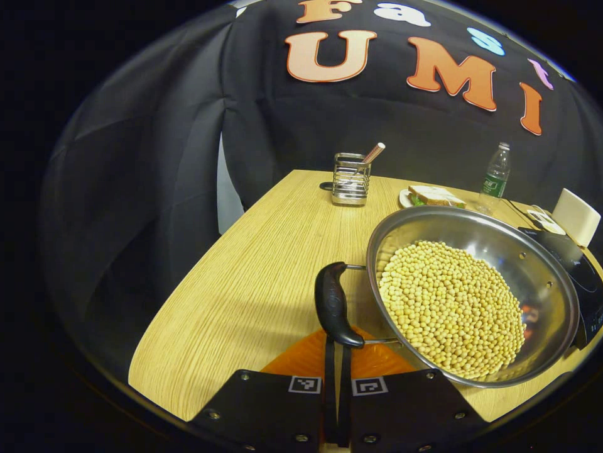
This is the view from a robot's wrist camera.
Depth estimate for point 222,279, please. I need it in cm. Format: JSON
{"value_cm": 22.4}

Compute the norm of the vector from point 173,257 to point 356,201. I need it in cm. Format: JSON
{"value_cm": 64.6}

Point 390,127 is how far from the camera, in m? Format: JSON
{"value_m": 0.545}

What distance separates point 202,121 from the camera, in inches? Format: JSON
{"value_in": 22.5}

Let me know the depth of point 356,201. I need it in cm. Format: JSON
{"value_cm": 38.5}

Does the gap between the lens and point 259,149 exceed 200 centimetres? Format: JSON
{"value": false}

